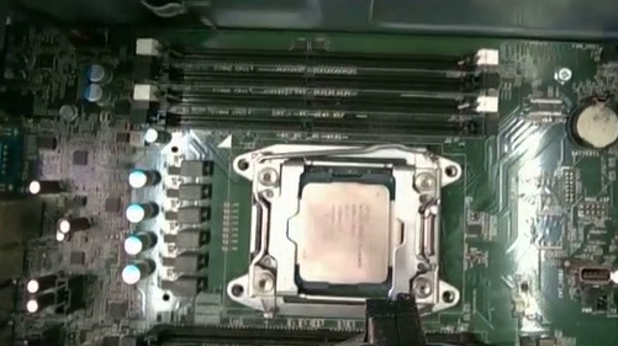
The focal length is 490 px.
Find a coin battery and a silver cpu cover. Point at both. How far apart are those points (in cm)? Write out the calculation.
Coin battery: at (596, 124), depth ≈ 22.1 cm
Silver cpu cover: at (420, 225), depth ≈ 21.5 cm
Difference across the image ≈ 9.2 cm
Depth difference = 22.1 − 21.5 = 0.6 cm
Distance = √(difference across the image² + depth difference²) = √(9.2² + 0.6²) = 9.2 cm
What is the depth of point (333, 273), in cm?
21.1
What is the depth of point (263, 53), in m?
0.225
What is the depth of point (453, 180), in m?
0.222
